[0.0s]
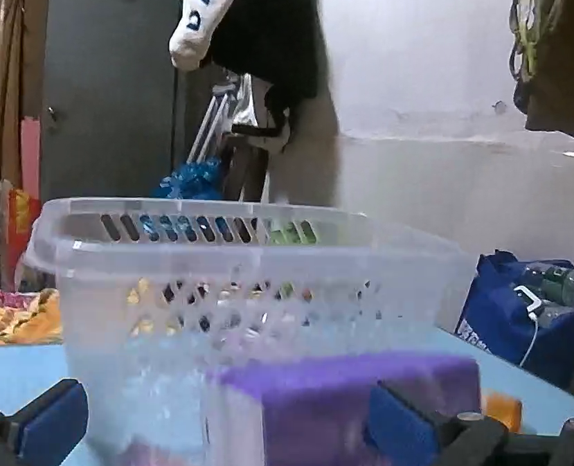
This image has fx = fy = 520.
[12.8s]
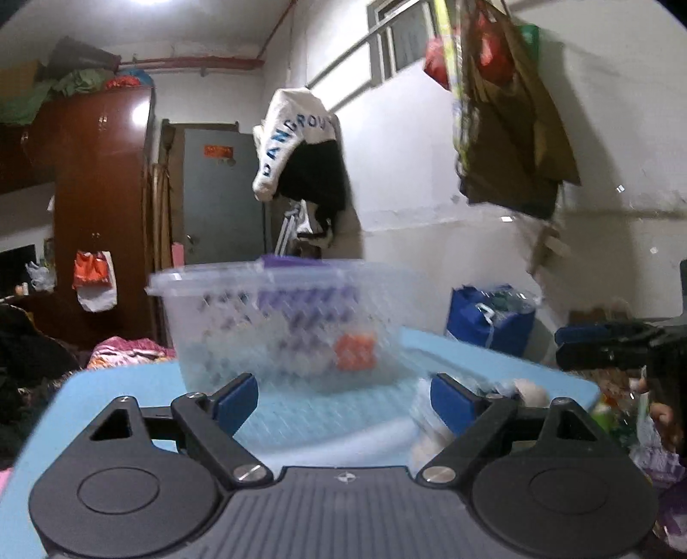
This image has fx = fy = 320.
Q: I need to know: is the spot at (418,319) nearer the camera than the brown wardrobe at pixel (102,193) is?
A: Yes.
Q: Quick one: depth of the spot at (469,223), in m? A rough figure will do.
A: 0.9m.
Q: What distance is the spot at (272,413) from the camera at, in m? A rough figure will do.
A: 0.3m.
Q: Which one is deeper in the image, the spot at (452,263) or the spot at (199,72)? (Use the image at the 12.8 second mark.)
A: The spot at (199,72).
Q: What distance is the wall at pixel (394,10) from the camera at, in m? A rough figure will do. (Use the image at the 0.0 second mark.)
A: 1.2m.
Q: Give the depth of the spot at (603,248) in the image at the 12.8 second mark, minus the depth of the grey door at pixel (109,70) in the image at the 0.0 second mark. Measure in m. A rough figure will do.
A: -2.0m.
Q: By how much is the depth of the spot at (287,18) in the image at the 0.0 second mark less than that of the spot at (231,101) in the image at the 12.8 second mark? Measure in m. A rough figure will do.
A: 1.1m.
